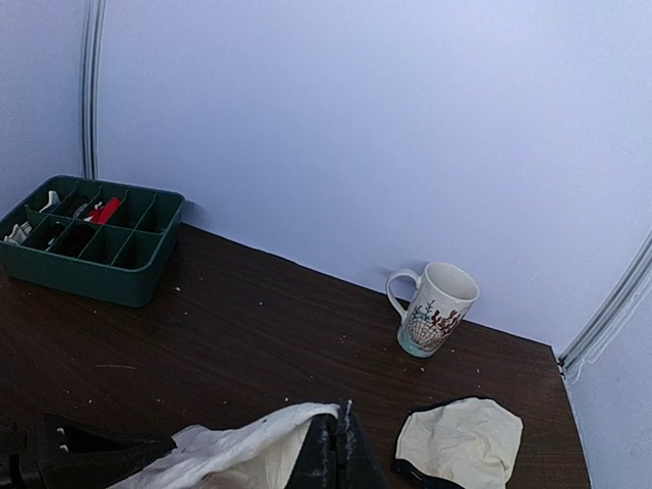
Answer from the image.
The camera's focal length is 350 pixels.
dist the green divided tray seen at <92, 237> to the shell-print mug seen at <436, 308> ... 55.0 cm
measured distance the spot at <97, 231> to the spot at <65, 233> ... 6.0 cm
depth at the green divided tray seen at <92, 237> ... 47.1 cm
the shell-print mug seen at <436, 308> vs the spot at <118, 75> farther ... the spot at <118, 75>
